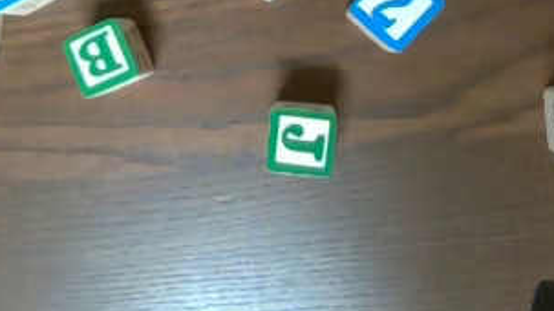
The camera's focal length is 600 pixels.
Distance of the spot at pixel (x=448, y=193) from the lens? It's 306 mm away.
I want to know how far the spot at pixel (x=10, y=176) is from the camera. Its depth is about 317 mm.
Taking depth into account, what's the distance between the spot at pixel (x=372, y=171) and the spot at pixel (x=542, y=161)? roughly 80 mm
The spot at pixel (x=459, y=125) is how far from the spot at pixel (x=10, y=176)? I get 239 mm.
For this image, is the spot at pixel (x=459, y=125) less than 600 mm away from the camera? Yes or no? Yes.
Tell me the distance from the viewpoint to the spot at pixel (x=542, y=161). Around 301 mm.
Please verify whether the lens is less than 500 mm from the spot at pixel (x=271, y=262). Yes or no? Yes.
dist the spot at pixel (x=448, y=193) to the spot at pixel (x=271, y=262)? It's about 96 mm.
